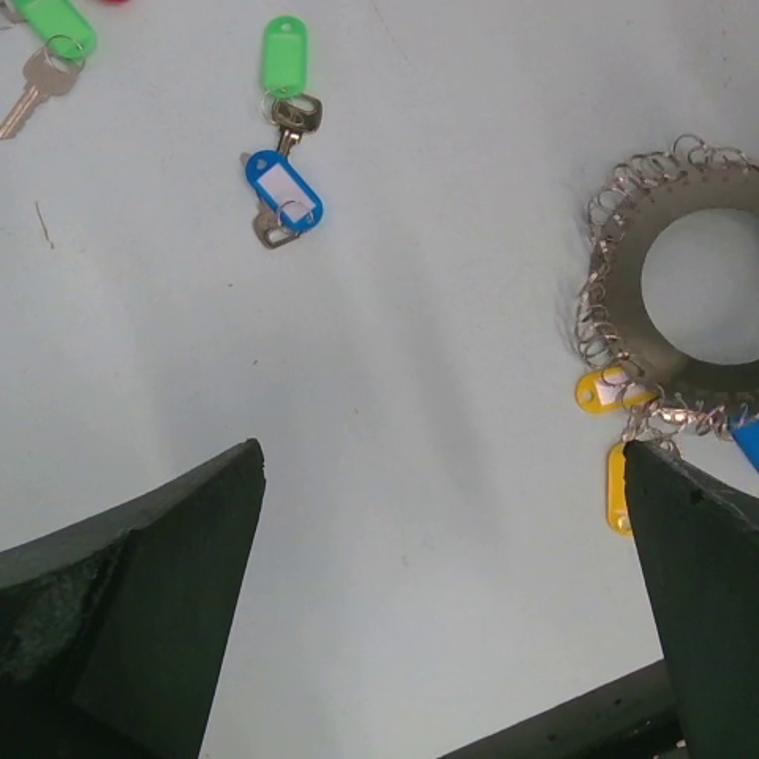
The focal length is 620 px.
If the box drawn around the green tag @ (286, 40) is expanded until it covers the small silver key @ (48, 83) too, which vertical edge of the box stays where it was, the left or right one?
Right.

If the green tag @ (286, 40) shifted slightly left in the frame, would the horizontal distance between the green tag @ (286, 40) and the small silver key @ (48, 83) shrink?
Yes.

